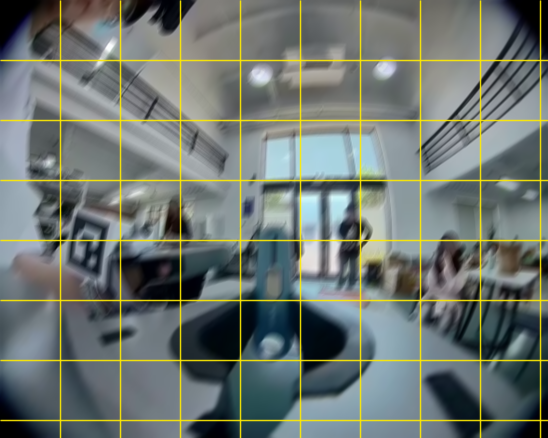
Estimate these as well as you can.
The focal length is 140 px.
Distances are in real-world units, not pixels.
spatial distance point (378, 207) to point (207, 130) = 5.12 m
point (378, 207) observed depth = 3.21 m
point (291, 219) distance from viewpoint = 3.74 m
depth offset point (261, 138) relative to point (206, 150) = 0.55 m
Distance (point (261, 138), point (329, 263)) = 4.13 m
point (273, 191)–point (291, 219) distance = 0.99 m
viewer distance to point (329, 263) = 3.40 m
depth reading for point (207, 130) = 3.44 m
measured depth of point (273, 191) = 3.97 m
